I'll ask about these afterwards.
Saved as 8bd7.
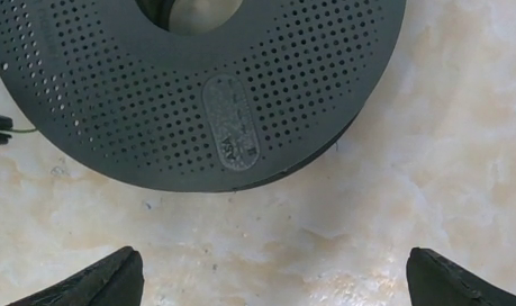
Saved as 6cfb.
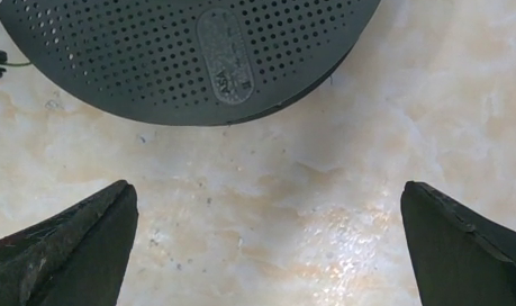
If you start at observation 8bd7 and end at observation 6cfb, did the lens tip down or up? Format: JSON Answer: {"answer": "down"}
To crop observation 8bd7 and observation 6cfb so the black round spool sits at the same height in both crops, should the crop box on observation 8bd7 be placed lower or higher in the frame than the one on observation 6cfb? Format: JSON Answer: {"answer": "lower"}
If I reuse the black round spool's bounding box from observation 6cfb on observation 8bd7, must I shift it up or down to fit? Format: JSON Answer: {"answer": "down"}
